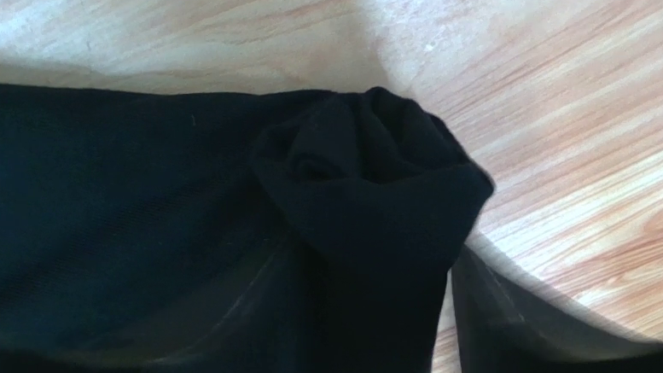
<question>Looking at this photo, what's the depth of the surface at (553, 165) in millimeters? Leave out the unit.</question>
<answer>168</answer>
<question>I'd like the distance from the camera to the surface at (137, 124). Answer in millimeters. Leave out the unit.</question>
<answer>143</answer>
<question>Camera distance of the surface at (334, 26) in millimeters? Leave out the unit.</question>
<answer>139</answer>
